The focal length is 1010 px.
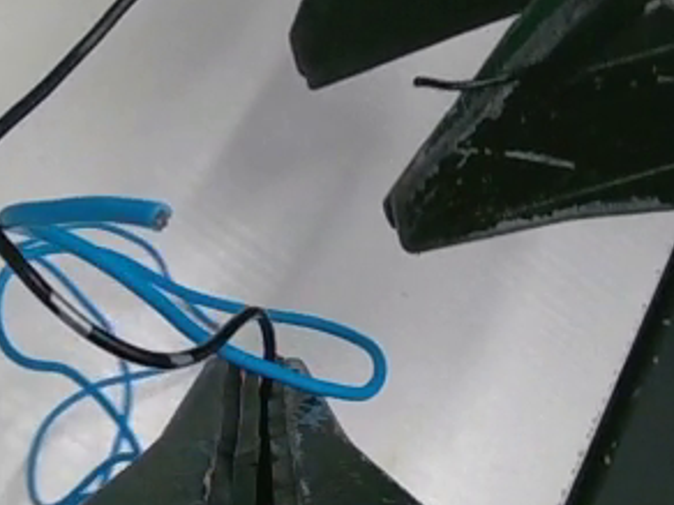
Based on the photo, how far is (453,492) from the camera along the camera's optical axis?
11.52 inches

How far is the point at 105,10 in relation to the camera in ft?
1.006

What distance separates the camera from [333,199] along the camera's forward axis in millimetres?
311

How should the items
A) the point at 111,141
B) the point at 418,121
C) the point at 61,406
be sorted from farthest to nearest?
1. the point at 418,121
2. the point at 111,141
3. the point at 61,406

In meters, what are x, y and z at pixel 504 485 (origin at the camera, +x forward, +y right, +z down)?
(0.299, 0.048, 0.068)

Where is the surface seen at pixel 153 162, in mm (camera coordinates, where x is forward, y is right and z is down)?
(295, -56, -27)

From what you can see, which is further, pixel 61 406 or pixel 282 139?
pixel 282 139

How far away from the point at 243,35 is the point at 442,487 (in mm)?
152

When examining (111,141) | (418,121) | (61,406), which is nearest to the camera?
(61,406)

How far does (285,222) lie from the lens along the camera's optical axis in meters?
0.303

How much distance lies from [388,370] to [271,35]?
4.47 inches

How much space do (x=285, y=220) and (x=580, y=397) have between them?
0.107 m

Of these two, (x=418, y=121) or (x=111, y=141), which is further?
(x=418, y=121)

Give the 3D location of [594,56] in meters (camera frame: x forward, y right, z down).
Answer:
(0.154, 0.038, -0.030)

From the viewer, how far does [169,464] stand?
3.85 inches

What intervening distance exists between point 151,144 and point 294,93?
0.050 m

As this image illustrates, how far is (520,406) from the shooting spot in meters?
0.309

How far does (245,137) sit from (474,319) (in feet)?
0.296

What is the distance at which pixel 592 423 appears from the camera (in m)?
0.315

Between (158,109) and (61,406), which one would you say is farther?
(158,109)

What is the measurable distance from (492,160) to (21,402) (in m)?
0.157

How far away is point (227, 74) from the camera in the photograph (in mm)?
313

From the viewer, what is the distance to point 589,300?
1.080ft
